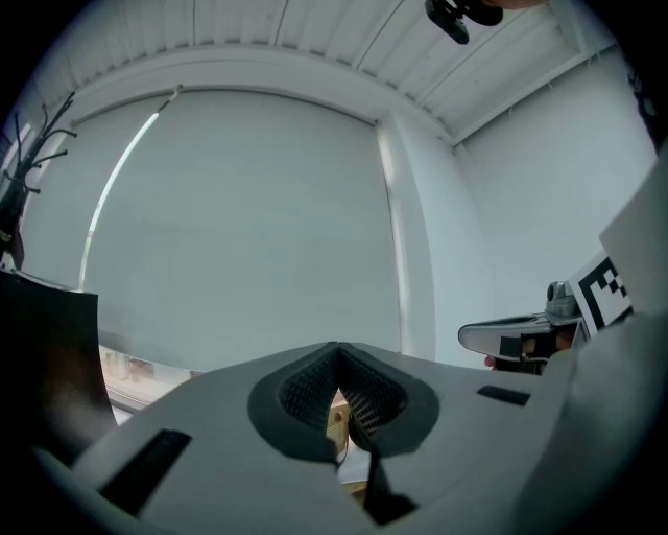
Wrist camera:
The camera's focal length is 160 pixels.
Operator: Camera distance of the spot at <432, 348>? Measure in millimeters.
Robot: That's 618 mm.
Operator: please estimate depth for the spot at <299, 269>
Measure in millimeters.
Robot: Roughly 640 mm.
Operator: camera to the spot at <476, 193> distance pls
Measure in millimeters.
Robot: It's 1079 mm away.
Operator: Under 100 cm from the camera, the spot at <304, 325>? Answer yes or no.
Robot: Yes
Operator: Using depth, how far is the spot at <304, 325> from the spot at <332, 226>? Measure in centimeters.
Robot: It's about 46.9 cm.
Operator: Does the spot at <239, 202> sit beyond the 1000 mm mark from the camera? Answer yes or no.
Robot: No
